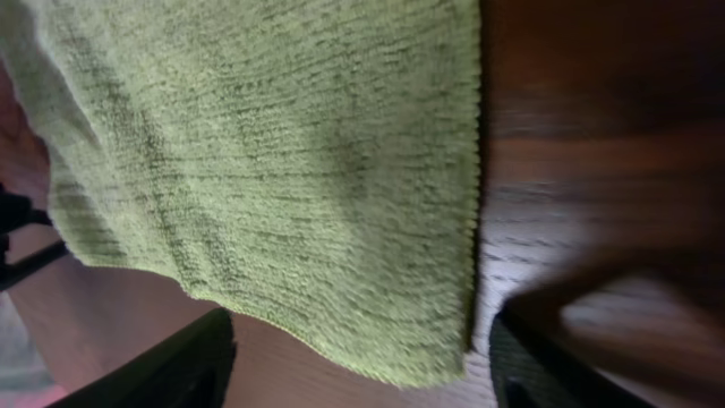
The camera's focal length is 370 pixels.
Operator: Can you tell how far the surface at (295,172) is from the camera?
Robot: 11.6 centimeters
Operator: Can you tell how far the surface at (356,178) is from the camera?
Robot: 10.3 centimeters
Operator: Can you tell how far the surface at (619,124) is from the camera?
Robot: 6.5 centimeters
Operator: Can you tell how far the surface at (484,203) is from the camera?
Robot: 8.5 centimeters
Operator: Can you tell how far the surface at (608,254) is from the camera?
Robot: 7.3 centimeters
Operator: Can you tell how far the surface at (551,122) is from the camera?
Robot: 7.1 centimeters
